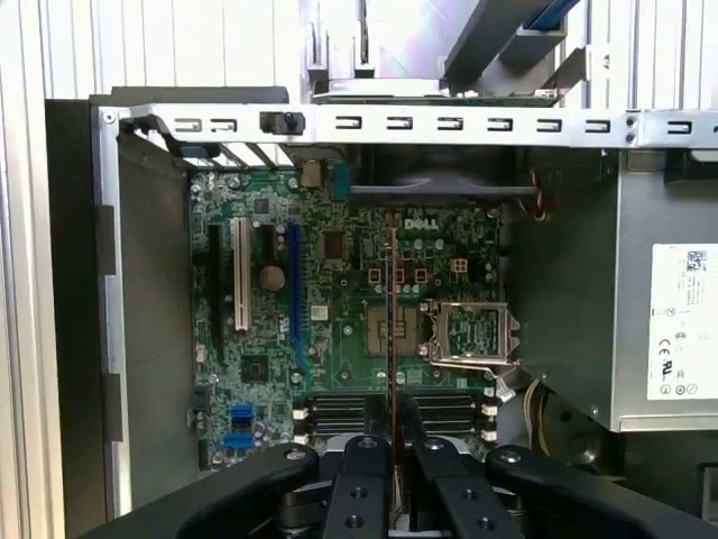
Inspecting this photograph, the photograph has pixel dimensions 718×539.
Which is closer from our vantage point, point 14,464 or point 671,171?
point 671,171

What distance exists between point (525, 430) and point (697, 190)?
0.790 ft

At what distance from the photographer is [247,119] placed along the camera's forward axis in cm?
18.9

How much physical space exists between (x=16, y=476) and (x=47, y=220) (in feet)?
0.714

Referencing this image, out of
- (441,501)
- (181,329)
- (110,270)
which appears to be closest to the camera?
(441,501)

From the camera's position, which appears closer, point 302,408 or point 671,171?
point 671,171

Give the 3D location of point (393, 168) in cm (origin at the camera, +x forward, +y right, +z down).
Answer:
(21.2, 1.6, -5.1)

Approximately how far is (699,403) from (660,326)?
4.6cm

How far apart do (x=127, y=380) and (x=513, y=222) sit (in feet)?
0.945

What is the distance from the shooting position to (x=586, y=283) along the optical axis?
242mm

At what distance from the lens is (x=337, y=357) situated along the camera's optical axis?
14.12 inches

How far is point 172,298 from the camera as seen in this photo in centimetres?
31.8

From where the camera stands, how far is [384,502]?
0.088 metres

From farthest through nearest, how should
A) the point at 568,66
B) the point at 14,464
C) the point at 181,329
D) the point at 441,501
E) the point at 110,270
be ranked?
the point at 14,464, the point at 181,329, the point at 568,66, the point at 110,270, the point at 441,501

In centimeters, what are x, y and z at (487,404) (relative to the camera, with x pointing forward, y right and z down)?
(34.7, 10.0, 10.2)

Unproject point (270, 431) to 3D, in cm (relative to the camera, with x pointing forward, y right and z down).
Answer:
(36.0, -7.3, 12.8)

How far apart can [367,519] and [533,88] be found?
36.5 cm

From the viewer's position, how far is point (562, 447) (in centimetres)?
38.0

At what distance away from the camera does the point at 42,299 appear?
361mm

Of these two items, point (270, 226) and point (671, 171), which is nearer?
point (671, 171)

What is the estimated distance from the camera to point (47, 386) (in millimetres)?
366

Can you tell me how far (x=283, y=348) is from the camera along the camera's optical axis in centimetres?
35.7

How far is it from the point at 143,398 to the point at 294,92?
0.823 feet
